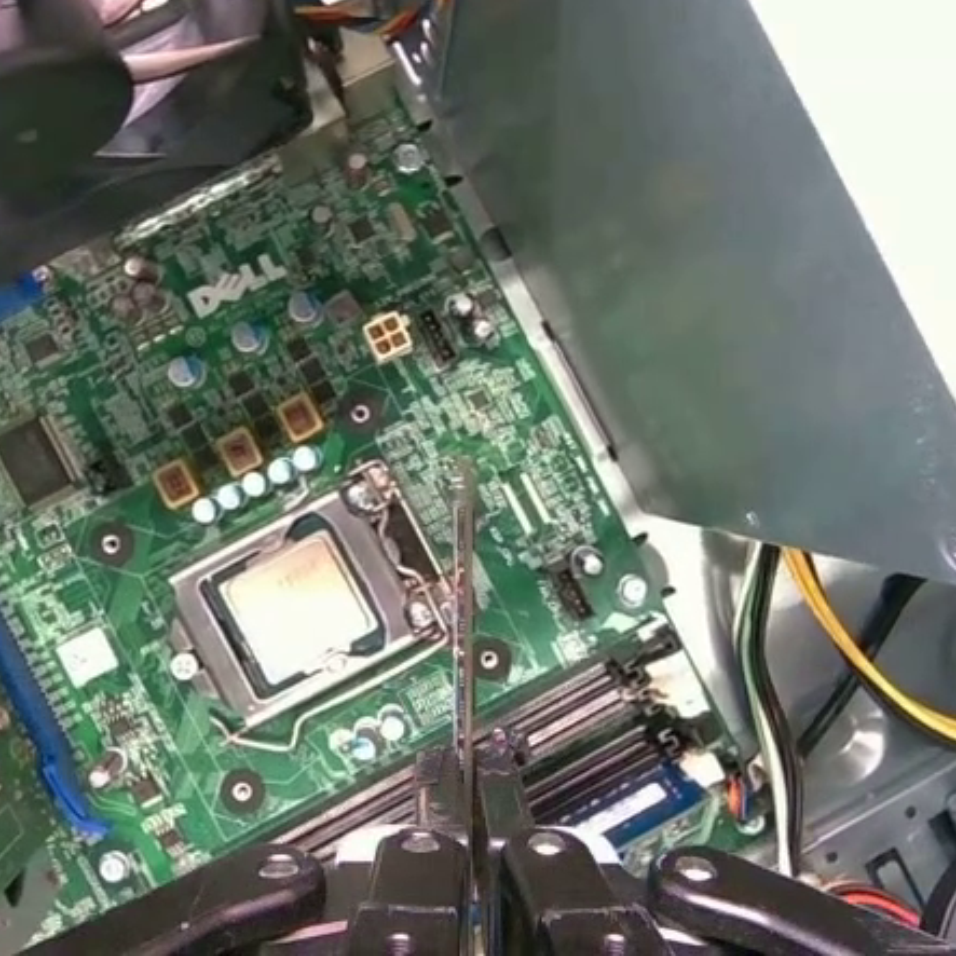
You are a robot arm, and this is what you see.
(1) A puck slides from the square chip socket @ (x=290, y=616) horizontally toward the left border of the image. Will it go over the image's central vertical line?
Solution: No.
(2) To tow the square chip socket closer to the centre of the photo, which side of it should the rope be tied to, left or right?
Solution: Right.
